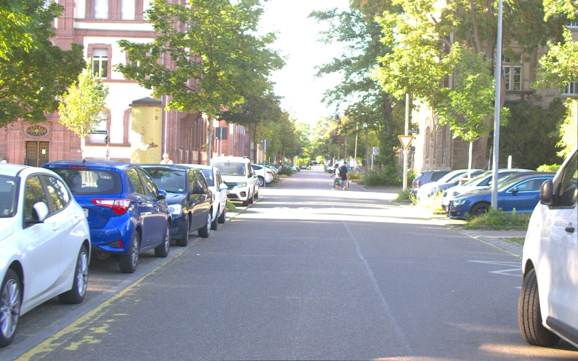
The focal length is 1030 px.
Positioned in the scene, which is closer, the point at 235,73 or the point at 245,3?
the point at 235,73

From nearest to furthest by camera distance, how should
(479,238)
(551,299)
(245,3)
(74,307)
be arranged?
(551,299), (74,307), (479,238), (245,3)

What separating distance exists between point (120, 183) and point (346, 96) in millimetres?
65244

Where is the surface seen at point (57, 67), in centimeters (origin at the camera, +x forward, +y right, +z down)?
(5001, -1111, -529)

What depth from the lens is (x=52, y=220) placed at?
9065 mm

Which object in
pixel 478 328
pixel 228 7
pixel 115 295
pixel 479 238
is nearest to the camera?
pixel 478 328

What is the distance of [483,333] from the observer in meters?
9.61

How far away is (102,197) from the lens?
13.5 m

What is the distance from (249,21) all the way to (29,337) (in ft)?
81.2

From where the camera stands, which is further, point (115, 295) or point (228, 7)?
point (228, 7)

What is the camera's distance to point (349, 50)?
7756cm

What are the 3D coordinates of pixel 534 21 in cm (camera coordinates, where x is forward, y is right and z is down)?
(6744, 1618, -1008)

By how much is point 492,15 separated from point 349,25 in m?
13.8

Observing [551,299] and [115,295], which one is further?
[115,295]

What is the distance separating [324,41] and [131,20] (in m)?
14.2

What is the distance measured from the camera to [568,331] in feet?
25.3

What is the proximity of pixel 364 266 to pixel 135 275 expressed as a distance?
3650 millimetres

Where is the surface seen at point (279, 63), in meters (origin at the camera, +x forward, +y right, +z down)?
(34.59, -0.26, -3.79)

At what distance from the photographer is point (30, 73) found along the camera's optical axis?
50.7 metres

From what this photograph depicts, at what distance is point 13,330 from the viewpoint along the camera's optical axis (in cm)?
820

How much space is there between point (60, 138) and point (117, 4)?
32.5ft

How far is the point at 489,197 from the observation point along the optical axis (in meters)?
28.0

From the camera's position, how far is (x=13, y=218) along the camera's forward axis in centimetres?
876
